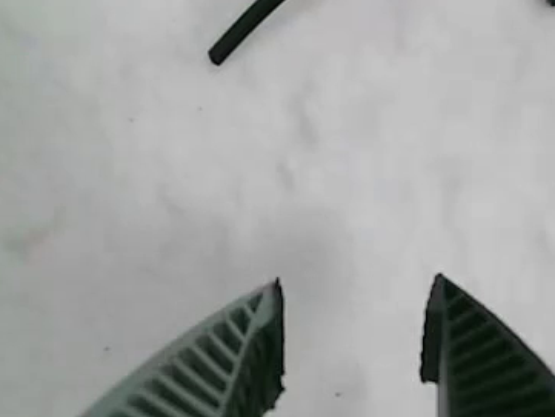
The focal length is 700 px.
[INFO] the surface at (285,394) depth value: 0.152 m
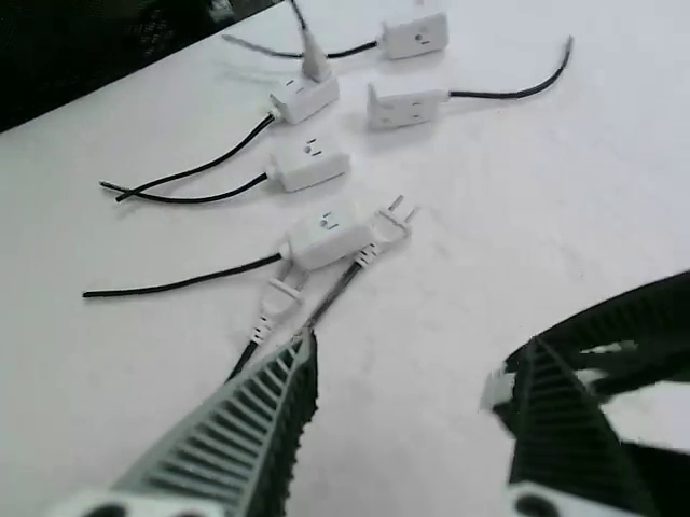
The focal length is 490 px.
[INFO] the surface at (367,395) depth value: 0.243 m
